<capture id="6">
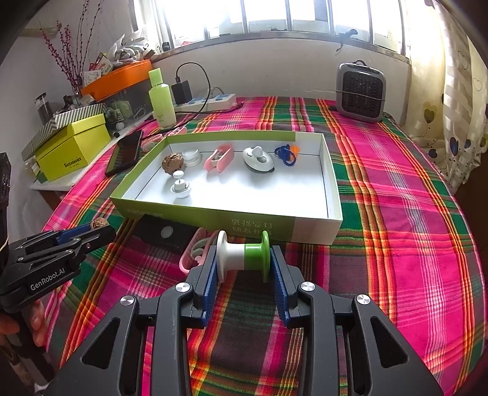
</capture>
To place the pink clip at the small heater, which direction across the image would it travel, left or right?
right
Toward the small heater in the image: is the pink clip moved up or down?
up
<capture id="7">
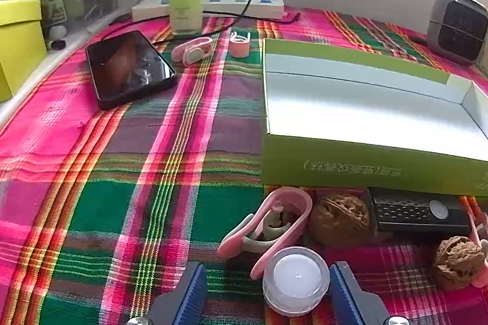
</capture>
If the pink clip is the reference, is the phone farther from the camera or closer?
farther
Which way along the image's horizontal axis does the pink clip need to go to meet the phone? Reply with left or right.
left
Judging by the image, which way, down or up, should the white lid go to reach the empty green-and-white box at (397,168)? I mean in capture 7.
up
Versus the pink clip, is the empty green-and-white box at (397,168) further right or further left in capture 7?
right
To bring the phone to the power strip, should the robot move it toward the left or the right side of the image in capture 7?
right
